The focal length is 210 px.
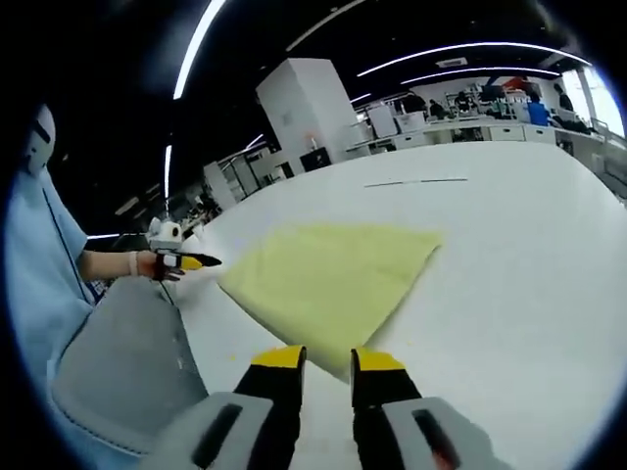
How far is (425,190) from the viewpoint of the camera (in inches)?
15.12

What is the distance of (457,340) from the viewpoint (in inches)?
4.92

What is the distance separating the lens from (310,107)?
2355mm

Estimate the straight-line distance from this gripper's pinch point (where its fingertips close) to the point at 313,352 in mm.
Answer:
58

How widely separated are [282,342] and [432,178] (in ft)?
1.524

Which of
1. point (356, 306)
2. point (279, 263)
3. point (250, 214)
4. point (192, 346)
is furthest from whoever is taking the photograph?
point (250, 214)

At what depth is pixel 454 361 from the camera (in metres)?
0.112

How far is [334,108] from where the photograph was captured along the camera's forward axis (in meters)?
2.581

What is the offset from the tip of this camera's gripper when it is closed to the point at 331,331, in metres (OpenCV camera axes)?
(-0.004, 0.020, 0.055)

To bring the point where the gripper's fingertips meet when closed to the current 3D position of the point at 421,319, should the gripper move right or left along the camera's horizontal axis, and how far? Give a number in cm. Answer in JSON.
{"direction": "right", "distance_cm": 7.2}

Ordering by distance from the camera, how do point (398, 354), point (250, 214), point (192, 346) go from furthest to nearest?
point (250, 214)
point (192, 346)
point (398, 354)

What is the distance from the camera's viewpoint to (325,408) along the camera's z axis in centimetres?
12.1

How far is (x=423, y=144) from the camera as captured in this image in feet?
6.161

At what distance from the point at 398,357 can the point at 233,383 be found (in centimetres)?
15.9

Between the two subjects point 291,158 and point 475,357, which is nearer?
point 475,357

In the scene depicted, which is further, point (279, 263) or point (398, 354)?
point (279, 263)

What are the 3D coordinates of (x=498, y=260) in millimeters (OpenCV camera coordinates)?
(184, 11, 162)

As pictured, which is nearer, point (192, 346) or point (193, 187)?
point (192, 346)

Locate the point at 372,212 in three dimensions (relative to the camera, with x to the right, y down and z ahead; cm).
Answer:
(9.3, -7.2, 38.3)

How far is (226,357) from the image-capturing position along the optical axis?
0.651 ft

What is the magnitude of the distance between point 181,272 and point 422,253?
0.489 m

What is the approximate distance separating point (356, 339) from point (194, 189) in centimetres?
629.1

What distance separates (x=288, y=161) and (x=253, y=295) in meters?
3.407

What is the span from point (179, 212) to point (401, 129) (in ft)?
18.623

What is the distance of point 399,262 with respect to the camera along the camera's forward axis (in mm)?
227

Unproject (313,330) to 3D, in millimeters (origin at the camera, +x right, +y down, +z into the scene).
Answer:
(-11, 78, 192)

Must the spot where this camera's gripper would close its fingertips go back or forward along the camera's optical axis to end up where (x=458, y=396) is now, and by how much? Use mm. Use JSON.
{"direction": "back", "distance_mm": 38}
